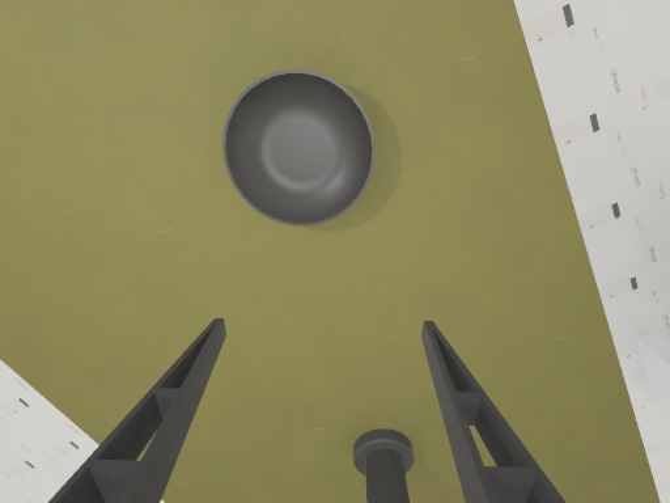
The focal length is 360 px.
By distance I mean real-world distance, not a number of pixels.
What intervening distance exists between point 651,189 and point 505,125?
118.9 centimetres

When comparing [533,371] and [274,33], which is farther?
[533,371]

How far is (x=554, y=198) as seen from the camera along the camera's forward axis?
15.02 inches

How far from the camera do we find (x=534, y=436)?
528mm

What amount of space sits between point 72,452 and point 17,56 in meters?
2.10

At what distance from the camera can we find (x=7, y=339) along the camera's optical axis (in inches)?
18.86

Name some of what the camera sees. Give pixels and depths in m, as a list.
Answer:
- bowl (299, 147): 0.363 m

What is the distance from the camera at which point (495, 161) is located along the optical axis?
1.206 feet

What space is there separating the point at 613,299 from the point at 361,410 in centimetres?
129.7

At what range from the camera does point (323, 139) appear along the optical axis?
1.177 ft

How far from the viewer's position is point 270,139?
360 millimetres

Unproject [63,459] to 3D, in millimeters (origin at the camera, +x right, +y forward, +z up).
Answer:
(-1355, 1799, -1035)

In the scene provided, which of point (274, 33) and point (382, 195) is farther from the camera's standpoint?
point (382, 195)

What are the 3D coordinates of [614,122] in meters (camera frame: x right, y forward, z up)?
(0.845, 1.091, 0.390)

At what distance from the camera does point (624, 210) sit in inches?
47.32

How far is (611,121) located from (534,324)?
997mm

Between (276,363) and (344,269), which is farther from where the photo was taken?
(276,363)

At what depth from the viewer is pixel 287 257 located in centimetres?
41.8
